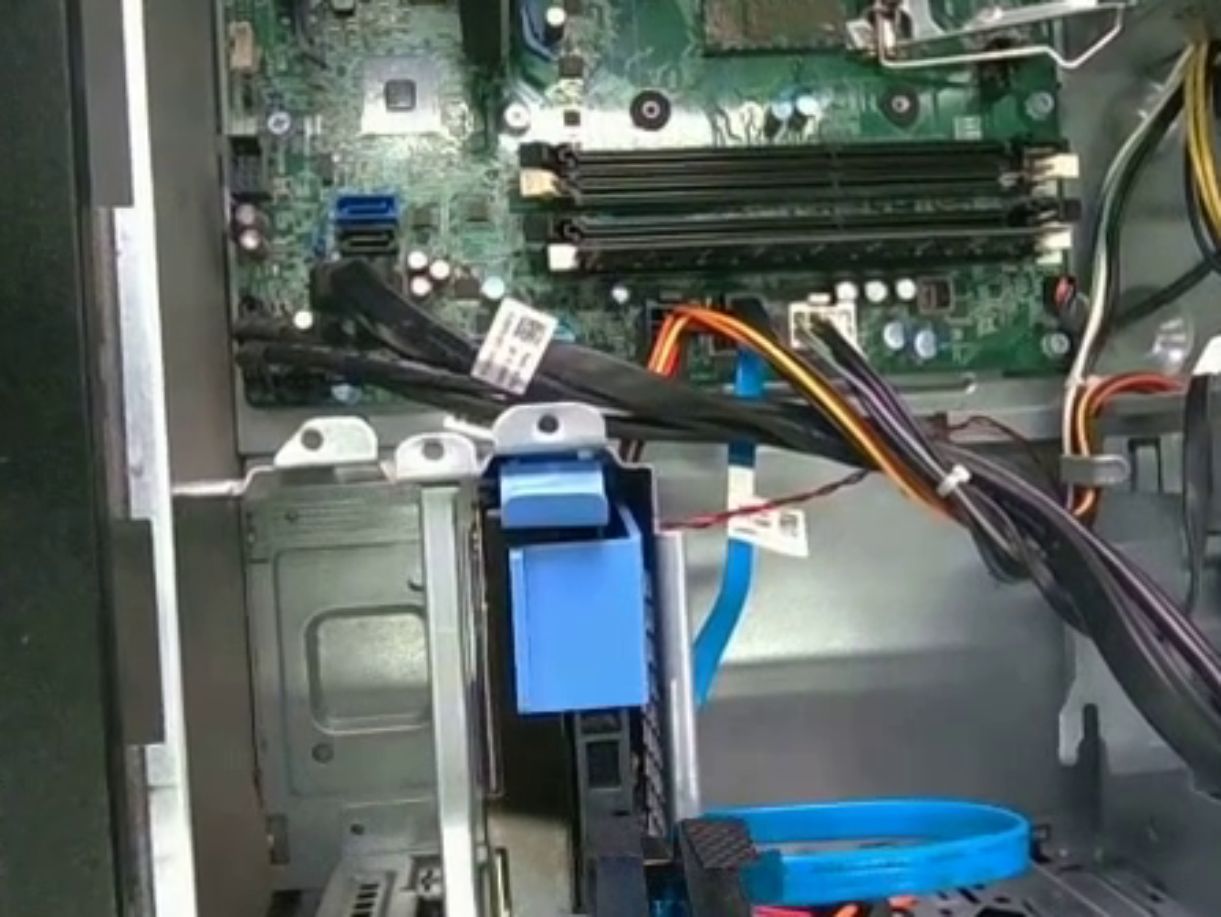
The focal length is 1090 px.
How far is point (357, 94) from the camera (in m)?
0.304
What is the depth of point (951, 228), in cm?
30.6
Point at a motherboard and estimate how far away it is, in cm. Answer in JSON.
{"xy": [562, 56], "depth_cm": 31.0}
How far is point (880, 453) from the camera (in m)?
0.263
